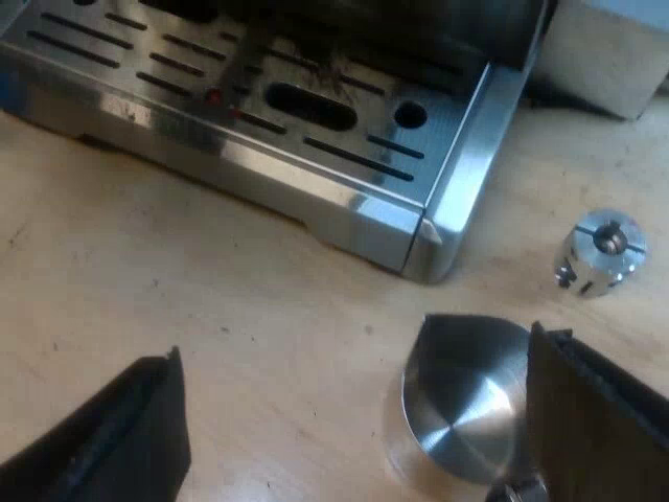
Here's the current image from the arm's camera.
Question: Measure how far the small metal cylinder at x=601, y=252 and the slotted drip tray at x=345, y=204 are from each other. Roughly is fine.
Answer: approximately 15 centimetres

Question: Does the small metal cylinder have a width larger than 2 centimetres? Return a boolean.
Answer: true

